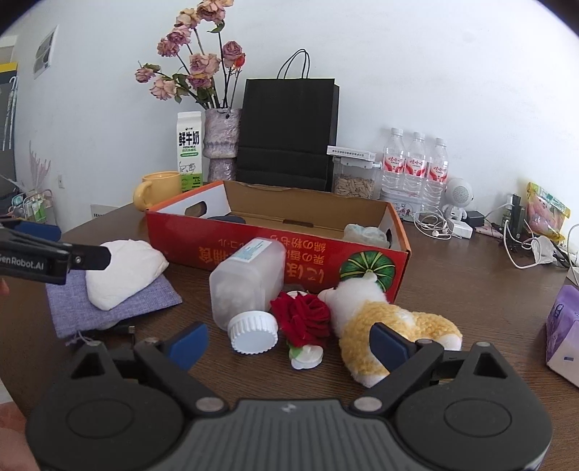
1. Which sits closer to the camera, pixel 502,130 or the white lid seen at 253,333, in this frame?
the white lid seen at 253,333
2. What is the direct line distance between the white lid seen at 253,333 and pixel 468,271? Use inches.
around 15 inches
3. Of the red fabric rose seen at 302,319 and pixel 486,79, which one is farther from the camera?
pixel 486,79
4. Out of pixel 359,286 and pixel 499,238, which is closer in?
pixel 359,286
